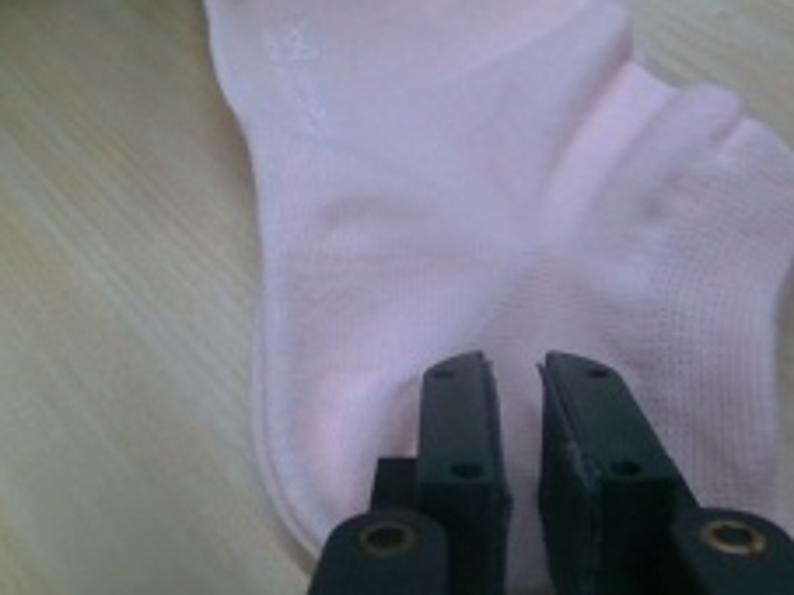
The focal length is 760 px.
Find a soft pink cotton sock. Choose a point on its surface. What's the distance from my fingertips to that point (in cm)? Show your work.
Where the fingertips would meet: at (510, 418), depth ~ 11.2 cm
Soft pink cotton sock: at (526, 208), depth ~ 13.2 cm
Forward = object depth - fingertip depth = 13.2 - 11.2 = 2.0 cm
Right of the fingertips ~ 0.4 cm
Down from the fingertips ~ -3.5 cm
Total distance = sqrt(forward**2 + right**2 + down**2) = sqrt(2.0**2 + 0.4**2 + (-3.5)**2) = 4.1 cm
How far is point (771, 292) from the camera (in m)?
0.114
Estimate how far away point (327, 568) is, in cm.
6.5
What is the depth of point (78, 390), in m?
0.127
